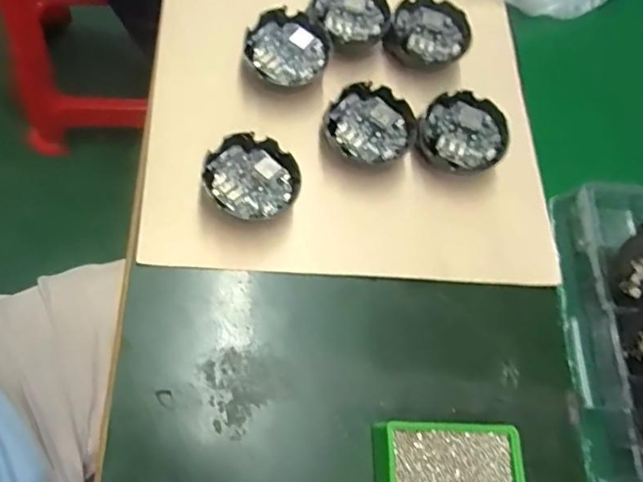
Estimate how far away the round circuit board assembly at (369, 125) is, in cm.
40.8
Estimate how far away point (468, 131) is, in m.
0.403
